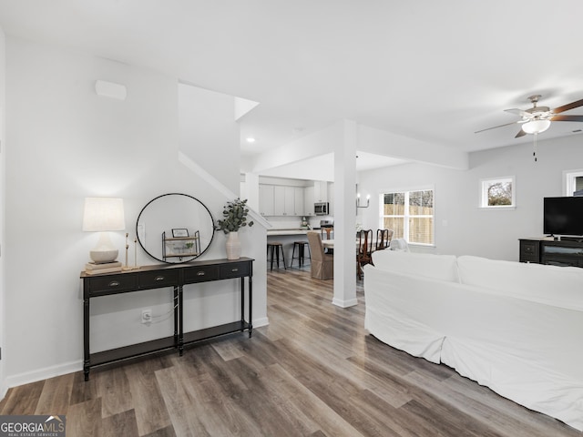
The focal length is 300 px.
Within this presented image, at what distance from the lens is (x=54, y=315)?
2459 millimetres

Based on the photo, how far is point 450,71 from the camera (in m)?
3.00

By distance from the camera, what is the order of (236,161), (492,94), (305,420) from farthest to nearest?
(236,161)
(492,94)
(305,420)

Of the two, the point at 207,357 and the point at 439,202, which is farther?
the point at 439,202

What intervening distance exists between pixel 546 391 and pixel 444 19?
2.63 m

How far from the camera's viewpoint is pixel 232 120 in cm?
453

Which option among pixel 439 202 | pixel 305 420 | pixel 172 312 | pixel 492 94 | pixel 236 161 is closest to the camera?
pixel 305 420

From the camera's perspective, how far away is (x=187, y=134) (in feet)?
13.6

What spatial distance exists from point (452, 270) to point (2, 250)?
11.7 feet

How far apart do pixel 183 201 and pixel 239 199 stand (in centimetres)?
61

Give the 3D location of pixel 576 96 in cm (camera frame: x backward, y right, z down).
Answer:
(-365, 348, -149)

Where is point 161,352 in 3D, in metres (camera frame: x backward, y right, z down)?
(-2.83, -1.23, 1.28)

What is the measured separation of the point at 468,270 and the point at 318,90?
2438 mm

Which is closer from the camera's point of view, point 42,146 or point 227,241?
point 42,146

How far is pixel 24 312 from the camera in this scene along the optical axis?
2350 millimetres

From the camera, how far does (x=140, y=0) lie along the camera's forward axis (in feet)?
6.56

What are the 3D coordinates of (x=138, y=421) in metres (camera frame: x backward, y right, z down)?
(-1.88, -0.96, 1.27)

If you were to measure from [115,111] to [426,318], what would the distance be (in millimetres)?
3394

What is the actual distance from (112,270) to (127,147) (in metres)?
1.15

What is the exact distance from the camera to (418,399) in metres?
2.08

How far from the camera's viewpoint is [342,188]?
429cm

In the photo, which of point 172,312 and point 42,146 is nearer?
point 42,146

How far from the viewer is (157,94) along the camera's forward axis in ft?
9.76
